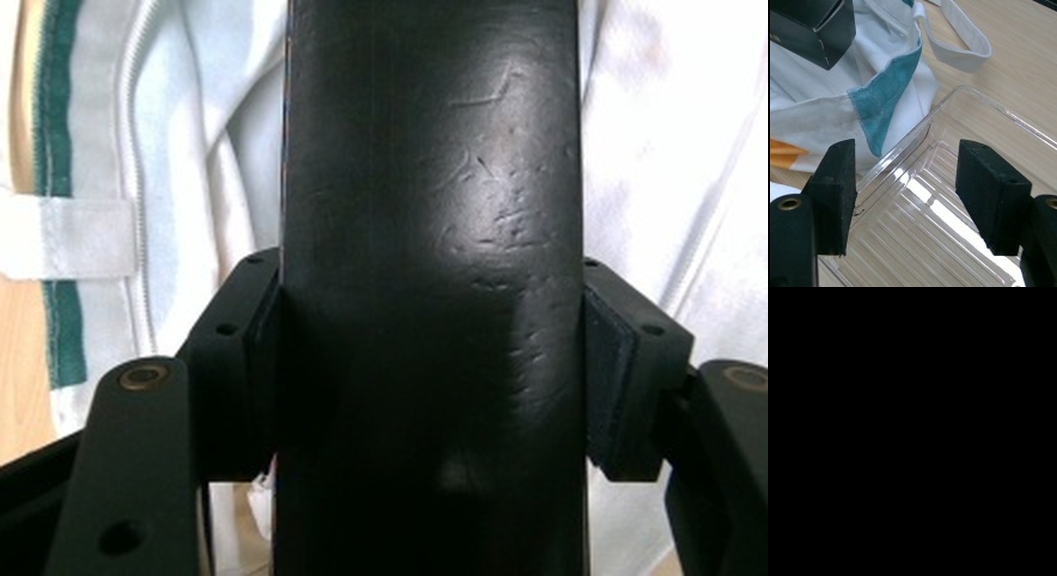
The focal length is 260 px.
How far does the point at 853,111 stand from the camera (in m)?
0.163

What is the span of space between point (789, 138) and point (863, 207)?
0.084m

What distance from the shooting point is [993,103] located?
306 mm

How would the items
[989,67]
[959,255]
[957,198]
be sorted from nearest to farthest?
[959,255] < [957,198] < [989,67]

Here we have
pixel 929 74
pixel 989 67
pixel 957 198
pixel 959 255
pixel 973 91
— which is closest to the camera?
pixel 959 255

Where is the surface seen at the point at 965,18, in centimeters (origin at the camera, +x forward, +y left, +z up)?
(34.7, -6.7, 16.3)

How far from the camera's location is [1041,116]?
1.010ft

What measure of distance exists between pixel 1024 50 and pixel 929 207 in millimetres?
264

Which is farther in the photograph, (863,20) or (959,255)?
(863,20)

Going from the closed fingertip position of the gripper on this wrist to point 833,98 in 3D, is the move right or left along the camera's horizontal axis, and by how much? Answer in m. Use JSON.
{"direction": "left", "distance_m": 0.046}

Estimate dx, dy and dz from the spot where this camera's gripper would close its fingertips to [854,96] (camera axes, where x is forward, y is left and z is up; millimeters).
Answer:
(45, 33, 36)

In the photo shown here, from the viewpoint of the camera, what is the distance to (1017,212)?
0.076m

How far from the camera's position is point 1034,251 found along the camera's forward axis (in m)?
0.071

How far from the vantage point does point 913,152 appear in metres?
0.253

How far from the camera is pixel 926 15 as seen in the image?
0.211 m

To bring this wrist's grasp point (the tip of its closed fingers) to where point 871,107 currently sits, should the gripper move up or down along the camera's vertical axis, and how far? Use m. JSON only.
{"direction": "up", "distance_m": 0.030}

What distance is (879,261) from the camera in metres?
0.199

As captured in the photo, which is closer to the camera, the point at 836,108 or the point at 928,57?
the point at 836,108

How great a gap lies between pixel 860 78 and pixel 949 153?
13.1 cm

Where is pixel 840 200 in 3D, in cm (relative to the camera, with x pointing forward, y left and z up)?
(7.0, 2.0, -1.6)

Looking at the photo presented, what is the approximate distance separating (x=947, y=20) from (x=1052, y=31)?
15.5 cm

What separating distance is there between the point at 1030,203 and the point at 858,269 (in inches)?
6.33

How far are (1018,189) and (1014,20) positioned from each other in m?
0.400

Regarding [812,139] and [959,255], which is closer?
[812,139]

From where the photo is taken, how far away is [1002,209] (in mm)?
76

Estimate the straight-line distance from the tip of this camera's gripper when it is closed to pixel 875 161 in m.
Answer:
0.083

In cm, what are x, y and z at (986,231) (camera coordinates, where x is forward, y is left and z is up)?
(8.3, -2.2, -2.7)
